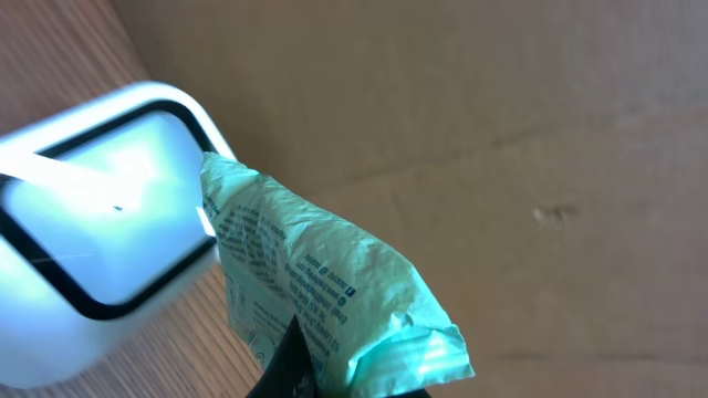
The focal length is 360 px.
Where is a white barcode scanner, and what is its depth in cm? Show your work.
Location: (100, 221)
Edges: (117, 91), (117, 343)
Size in pixels = 343 - 91 = 252 px
Actual size ~ 10.6 cm
Distance from the camera = focal length * actual size / size in pixels = 360 * 10.6 / 252 = 15.1 cm
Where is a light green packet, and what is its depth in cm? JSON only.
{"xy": [321, 275], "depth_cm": 7.9}
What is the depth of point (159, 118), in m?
0.163
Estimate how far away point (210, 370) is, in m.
0.241
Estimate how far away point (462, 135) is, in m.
0.196
